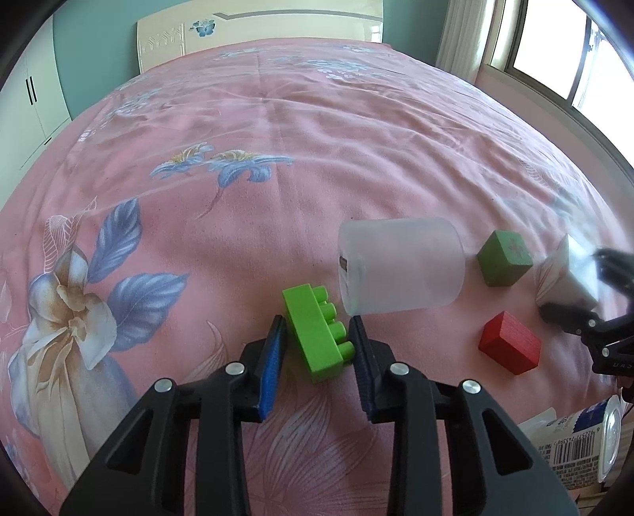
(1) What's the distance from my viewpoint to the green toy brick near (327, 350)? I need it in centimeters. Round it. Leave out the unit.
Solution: 9
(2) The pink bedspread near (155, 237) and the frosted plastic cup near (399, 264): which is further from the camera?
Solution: pink bedspread
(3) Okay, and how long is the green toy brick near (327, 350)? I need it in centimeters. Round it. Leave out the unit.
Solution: 4
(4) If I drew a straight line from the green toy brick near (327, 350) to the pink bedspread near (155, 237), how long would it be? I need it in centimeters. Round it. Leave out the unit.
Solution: 13
